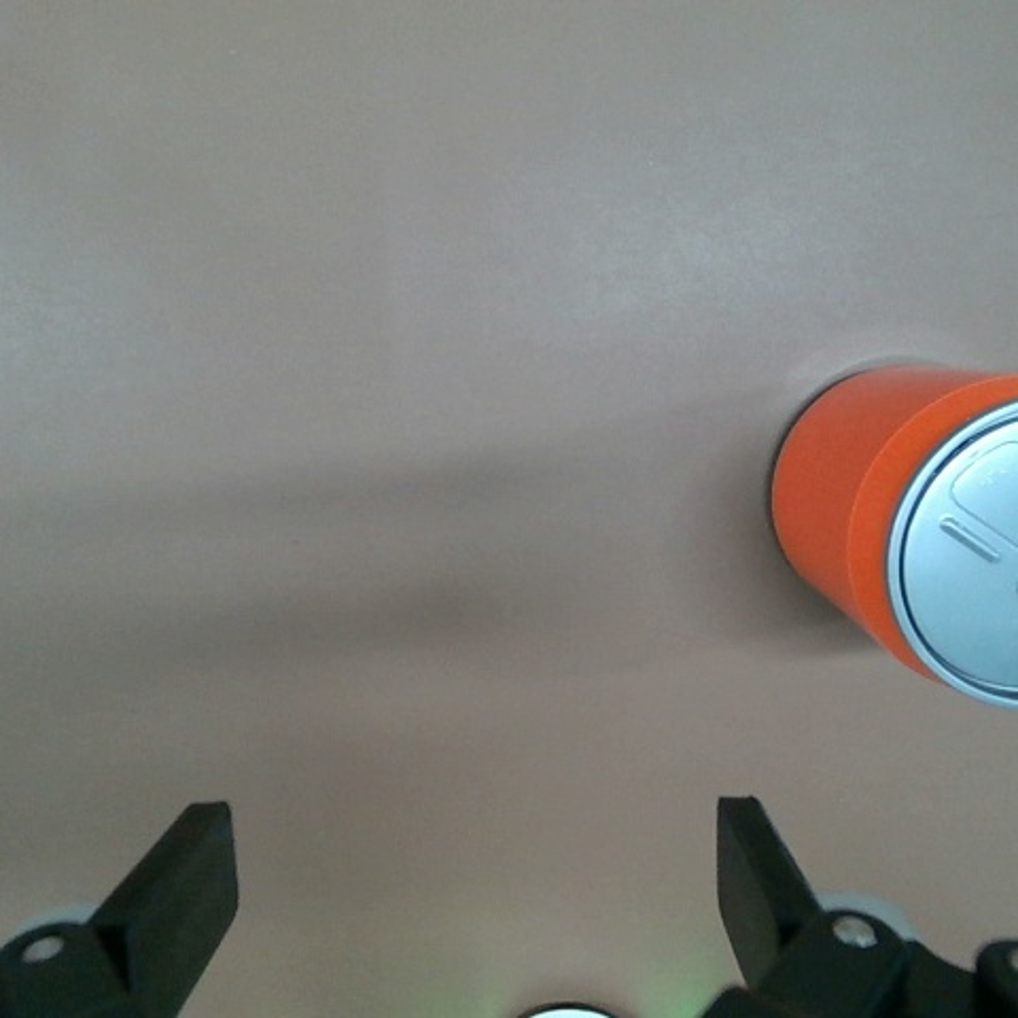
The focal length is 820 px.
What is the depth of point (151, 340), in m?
0.604
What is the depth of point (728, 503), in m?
0.610
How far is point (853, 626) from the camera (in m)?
0.625
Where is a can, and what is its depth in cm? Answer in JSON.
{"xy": [999, 524], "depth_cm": 40.4}
